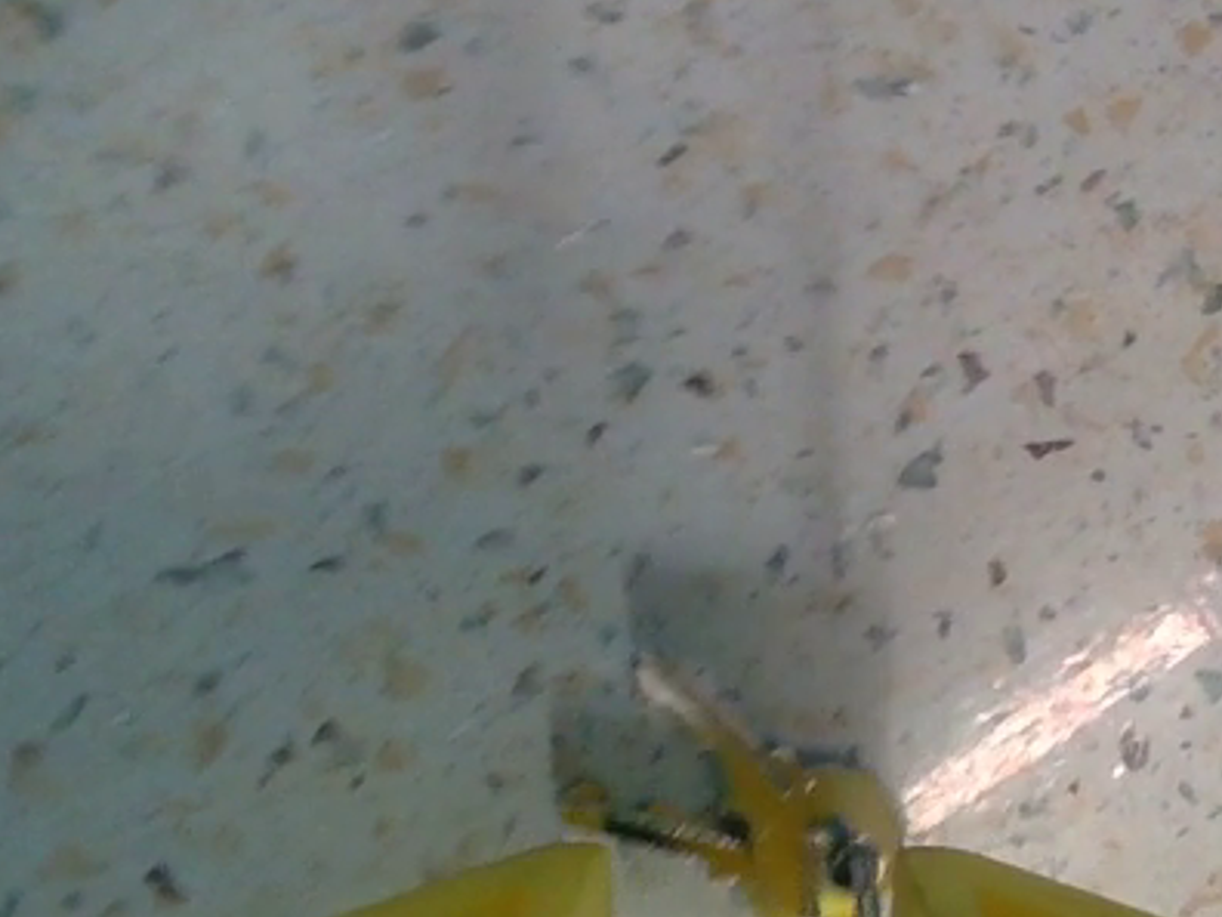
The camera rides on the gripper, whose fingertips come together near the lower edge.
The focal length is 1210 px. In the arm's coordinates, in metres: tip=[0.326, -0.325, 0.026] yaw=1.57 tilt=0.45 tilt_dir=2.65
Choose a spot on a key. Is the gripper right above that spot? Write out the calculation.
Key: at (782, 822)
Going straight down, the gripper lands at: (722, 850)
Offset right in the image ≈ 0.005 m
Offset up in the image ≈ 0.003 m
Image right, in the arm's axes = (cos(yaw), sin(yaw)) = (cos(1.57), sin(1.57)) = (0.001, 1.000)
Image up, in the arm's axes = (-sin(yaw), cos(yaw)) = (-1.000, 0.001)
Move = offset right × image right + offset up × image up = 0.005 × (0.001, 1.000) + 0.003 × (-1.000, 0.001) = (-0.003, 0.005) m
New position = tip + move = (0.326, -0.325) + (-0.003, 0.005) = (0.323, -0.320) m
Distance to move = √((-0.003)² + 0.005²) = 0.006 m
Lined up (within 0.02 m)? 0.006 < 0.02, so yes
